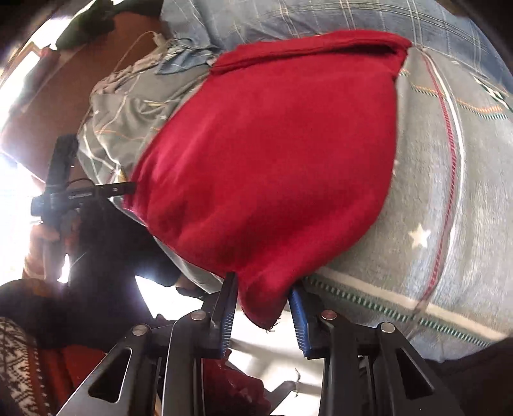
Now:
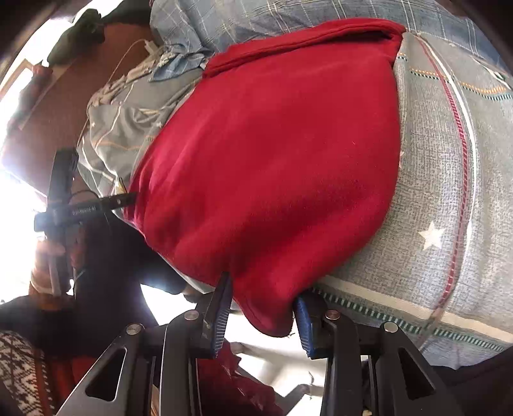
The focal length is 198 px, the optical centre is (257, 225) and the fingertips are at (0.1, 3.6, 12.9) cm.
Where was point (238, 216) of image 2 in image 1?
[242, 209]
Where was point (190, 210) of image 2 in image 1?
[195, 201]
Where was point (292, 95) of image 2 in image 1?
[298, 101]
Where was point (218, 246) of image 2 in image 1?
[223, 237]
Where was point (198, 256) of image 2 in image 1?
[202, 246]
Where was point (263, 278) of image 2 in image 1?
[262, 271]
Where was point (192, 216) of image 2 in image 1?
[197, 207]
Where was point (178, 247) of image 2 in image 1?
[181, 237]
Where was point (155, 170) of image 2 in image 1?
[159, 161]
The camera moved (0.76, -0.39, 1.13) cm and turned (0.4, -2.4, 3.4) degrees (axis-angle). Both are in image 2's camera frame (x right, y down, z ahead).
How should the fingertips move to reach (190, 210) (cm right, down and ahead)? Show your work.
Same point in image 1: (195, 201)
Lens distortion: small
With the camera's turn undone = (195, 201) rotated by (-0.4, 2.4, -3.4) degrees = (203, 206)
Shift in x = 203 - 190 = 13 px
Pixels from centre = 203 - 257 = -54 px
Depth = (focal length * move right - pixels from centre * move ahead) / shift = (198 * 0.76 - (-54) * 1.13) / 13 = (150.48 - (-61.02)) / 13 = 211.5 / 13 = 16.3 cm
Right of the camera ≈ -5.7 cm
Down from the camera ≈ -1.3 cm
From the fingertips = (right, down, depth) - fingertips = (-5.7, -1.3, 16.3) - (0.1, 3.6, 12.9) = (-5.8, -4.9, 3.4) cm
Would the fingertips close on that exact spot? no
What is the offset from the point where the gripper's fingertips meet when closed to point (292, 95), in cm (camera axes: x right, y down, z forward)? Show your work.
Same point in image 1: (298, 101)
Lens distortion: too large to triangulate
Depth ≈ 13.8 cm
Right of the camera ≈ 3.0 cm
Down from the camera ≈ -11.0 cm
From the fingertips = (right, down, depth) - fingertips = (3.0, -11.0, 13.8) - (0.1, 3.6, 12.9) = (2.9, -14.6, 0.9) cm
Would the fingertips close on that exact spot? no
